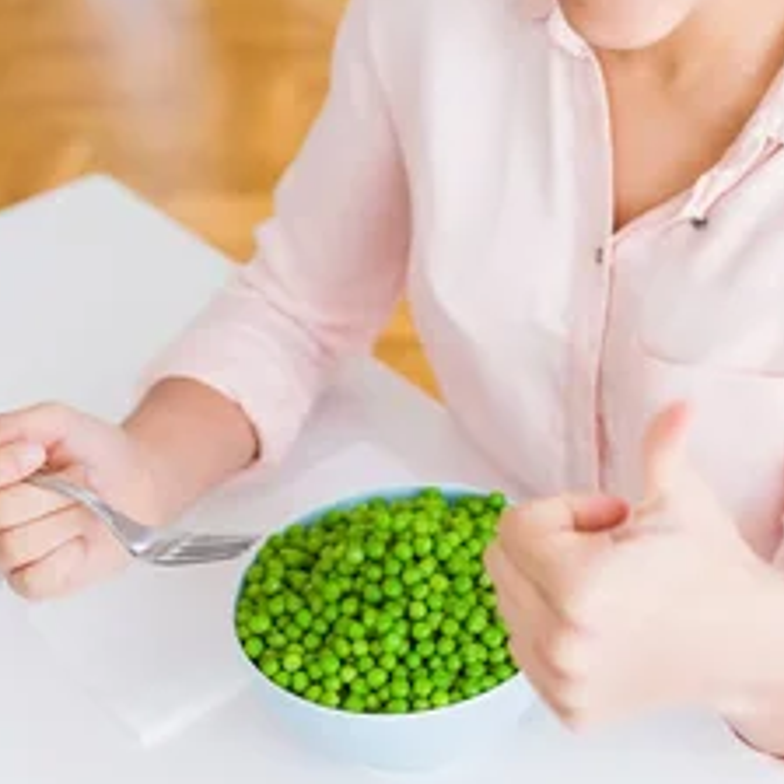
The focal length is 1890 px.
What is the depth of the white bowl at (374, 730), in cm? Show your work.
Endpoints: (257, 685), (531, 687)
Real size: about 13.7 cm
Size in pixels = sqrt((531 - 257)^2 + (687 - 685)^2) = 274 px
Distance = focal length * real size / size in pixels = 1890 * 13.7 / 274 = 94.5 cm
